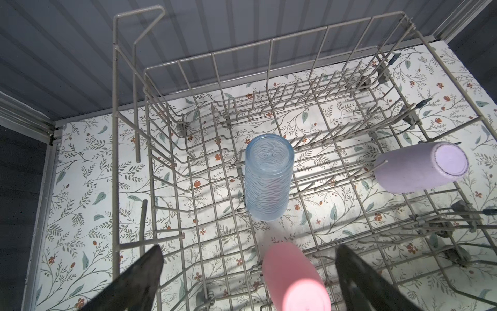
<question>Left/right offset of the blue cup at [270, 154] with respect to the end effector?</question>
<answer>right by 1.1in</answer>
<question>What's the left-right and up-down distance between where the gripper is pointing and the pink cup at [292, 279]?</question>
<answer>right by 2.1in, down by 5.3in</answer>
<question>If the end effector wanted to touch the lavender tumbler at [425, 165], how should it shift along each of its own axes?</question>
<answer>right by 10.3in, down by 1.6in, forward by 6.3in</answer>
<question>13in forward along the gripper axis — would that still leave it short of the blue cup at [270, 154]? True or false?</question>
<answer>false</answer>
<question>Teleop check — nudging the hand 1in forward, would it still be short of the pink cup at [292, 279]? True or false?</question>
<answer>true</answer>
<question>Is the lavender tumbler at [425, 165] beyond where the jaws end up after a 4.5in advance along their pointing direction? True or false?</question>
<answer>true</answer>
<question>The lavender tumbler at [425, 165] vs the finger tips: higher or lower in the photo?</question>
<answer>higher</answer>
